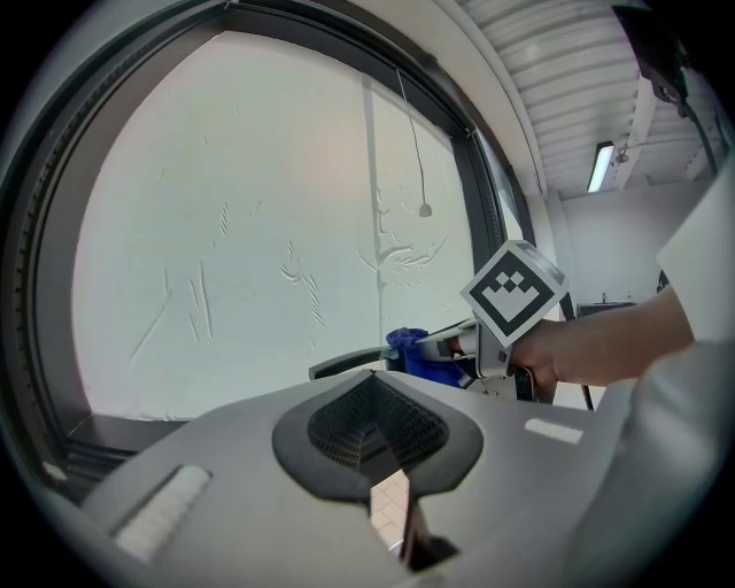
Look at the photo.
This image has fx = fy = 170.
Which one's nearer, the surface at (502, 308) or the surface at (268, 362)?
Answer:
the surface at (502, 308)
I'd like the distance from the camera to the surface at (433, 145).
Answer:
42.9 cm
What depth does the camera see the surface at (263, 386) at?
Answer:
16.2 cm
